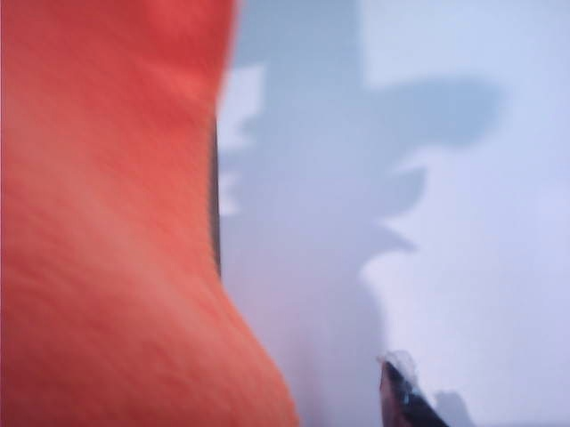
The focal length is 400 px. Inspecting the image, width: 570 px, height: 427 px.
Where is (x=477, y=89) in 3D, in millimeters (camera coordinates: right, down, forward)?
(99, -65, 215)

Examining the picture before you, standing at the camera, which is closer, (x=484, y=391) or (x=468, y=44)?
(x=484, y=391)

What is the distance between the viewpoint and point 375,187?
20.8 centimetres

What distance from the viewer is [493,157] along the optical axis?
0.193m

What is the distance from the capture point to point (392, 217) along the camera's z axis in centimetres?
19.6

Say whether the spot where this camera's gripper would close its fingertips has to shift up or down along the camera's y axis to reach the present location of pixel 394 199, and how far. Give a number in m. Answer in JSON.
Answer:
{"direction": "up", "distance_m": 0.043}

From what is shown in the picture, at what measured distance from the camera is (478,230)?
0.179m

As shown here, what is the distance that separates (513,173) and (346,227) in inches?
3.13

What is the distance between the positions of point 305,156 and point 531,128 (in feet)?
0.374

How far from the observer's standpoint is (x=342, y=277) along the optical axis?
0.629ft

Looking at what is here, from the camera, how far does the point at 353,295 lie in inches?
7.30

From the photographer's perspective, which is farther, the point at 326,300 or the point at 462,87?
the point at 462,87

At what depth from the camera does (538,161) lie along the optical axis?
0.185m

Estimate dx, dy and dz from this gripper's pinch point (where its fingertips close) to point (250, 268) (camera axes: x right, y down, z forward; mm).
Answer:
(-12, -8, 117)

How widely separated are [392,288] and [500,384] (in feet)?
0.174

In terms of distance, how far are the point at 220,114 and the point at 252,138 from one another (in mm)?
38

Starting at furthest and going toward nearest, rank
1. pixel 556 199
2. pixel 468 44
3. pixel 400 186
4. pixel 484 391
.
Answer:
pixel 468 44 > pixel 400 186 > pixel 556 199 > pixel 484 391

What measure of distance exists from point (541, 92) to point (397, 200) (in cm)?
8.9

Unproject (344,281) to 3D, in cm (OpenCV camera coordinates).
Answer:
(2.5, 3.3, 19.0)

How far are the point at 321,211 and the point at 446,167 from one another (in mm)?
65

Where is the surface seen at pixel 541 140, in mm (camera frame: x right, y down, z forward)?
(117, -34, 189)

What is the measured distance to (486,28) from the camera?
23.1 centimetres

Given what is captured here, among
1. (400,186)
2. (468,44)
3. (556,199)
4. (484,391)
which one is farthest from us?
(468,44)

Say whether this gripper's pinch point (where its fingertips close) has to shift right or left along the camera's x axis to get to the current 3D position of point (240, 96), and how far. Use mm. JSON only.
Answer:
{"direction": "left", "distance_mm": 26}

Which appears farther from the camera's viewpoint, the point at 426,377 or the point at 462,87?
the point at 462,87

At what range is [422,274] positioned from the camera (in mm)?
178

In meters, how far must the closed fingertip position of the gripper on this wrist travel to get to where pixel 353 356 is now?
0.089
